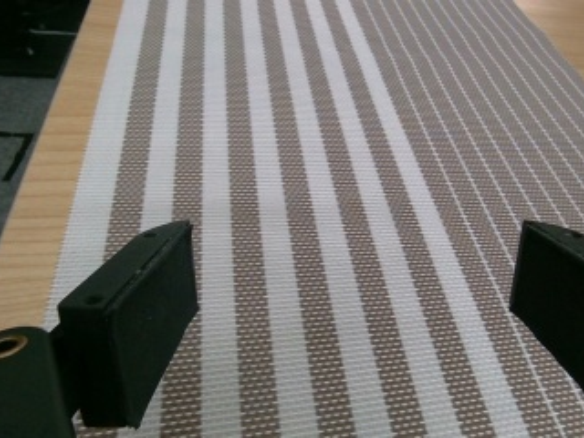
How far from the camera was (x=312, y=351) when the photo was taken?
0.132 meters

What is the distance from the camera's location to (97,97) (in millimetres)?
195

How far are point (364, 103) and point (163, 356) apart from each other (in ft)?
0.569

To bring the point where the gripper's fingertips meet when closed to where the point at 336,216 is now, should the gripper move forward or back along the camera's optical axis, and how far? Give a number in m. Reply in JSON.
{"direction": "forward", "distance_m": 0.054}

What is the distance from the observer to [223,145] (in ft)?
0.604

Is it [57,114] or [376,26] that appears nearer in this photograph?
[57,114]

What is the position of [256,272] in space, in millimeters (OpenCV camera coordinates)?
(-13, 20, 147)

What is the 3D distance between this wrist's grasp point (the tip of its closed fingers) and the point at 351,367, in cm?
4.5

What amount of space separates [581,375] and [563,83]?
0.826 feet

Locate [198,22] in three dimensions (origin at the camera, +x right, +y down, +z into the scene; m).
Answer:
(-0.056, -0.119, 0.243)

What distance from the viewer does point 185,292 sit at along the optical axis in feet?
0.303

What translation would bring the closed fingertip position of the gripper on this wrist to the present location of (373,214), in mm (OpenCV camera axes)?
(17, -9, 56)

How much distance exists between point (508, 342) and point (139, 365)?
127 millimetres

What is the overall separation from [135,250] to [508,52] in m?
0.290

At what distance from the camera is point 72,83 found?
20.0 centimetres

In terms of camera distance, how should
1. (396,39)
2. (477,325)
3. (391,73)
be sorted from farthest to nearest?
(396,39) → (391,73) → (477,325)

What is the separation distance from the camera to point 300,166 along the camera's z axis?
0.593ft

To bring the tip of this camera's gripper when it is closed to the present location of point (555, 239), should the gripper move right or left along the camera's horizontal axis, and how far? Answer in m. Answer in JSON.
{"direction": "right", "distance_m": 0.039}

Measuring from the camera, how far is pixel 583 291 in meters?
0.072

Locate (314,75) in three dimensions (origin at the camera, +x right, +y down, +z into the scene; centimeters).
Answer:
(1.3, -8.1, 22.4)

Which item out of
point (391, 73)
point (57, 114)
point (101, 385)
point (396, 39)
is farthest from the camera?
point (396, 39)

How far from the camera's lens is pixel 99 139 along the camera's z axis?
179 mm

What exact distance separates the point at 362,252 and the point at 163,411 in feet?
0.286

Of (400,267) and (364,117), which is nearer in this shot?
(400,267)

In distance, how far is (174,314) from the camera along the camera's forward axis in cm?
8.7

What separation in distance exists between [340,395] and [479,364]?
0.051m

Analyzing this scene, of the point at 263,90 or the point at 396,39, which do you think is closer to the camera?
the point at 263,90
